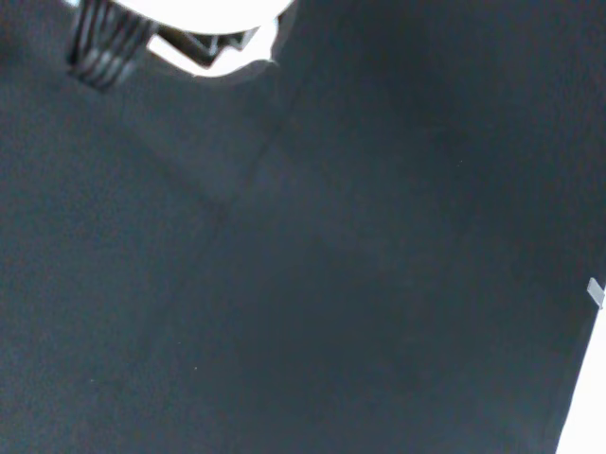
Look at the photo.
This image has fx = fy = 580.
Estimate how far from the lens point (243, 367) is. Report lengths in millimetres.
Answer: 369 mm.
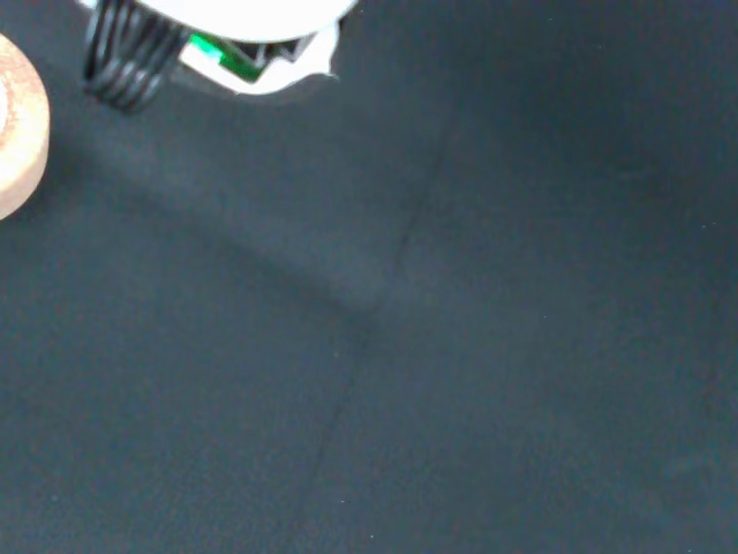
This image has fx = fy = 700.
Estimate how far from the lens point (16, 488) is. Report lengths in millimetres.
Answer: 252 mm.
